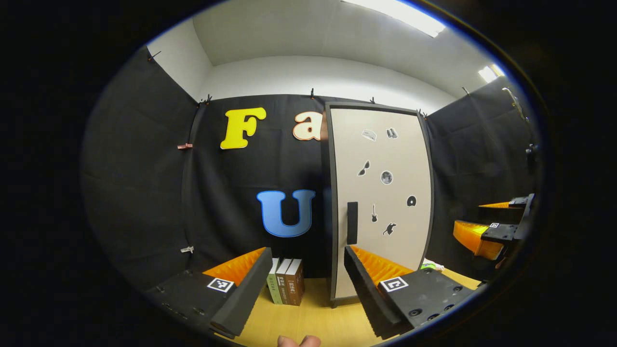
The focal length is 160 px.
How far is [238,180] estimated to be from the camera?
0.814m

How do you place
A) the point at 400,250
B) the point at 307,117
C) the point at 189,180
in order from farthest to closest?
the point at 307,117 → the point at 189,180 → the point at 400,250

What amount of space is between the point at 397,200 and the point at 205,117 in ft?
3.783

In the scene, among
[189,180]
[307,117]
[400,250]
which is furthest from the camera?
[307,117]

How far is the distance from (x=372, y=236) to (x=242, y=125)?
0.930 metres

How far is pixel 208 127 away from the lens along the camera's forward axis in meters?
0.790

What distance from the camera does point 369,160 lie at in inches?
17.31

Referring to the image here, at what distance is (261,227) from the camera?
0.813 m

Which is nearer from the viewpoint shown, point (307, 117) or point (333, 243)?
point (333, 243)

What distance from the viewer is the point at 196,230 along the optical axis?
67.8 centimetres

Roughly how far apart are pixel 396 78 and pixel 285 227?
1.662 metres

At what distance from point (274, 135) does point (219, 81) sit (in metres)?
0.805

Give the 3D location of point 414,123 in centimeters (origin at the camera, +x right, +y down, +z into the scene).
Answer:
(40.2, -22.1, 44.4)

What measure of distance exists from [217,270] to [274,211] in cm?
76.6

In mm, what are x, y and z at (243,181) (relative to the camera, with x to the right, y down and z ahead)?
(-364, 40, 819)

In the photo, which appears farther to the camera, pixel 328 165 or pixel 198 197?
pixel 198 197

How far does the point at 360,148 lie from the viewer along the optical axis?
0.447m

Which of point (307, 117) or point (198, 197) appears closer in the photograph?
point (198, 197)

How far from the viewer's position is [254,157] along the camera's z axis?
0.844m

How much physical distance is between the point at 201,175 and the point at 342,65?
1441 millimetres

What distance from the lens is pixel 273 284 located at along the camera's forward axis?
46.6 centimetres

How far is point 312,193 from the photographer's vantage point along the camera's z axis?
861mm

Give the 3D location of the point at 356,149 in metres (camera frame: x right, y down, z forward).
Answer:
(0.151, -0.090, 0.447)
